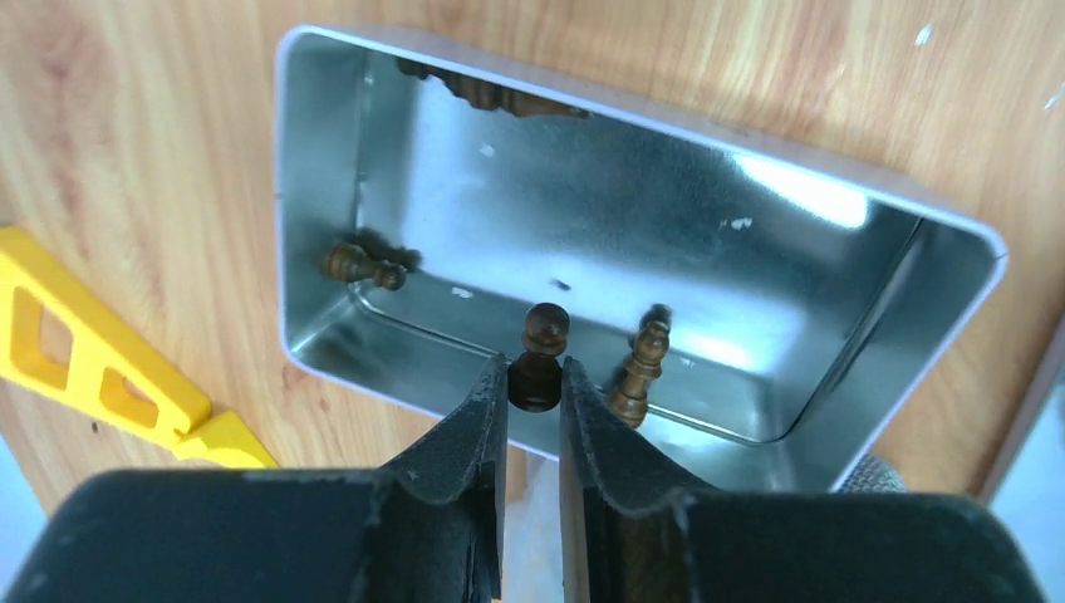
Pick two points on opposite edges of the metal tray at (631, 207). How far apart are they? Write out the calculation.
Actual span ≈ 19.0 cm
Edges: (276, 178), (924, 370)
Apparent span = sqrt((924 - 276)^2 + (370 - 178)^2) = 676 px
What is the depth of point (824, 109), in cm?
16.3
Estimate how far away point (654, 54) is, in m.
0.167
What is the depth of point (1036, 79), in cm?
14.8
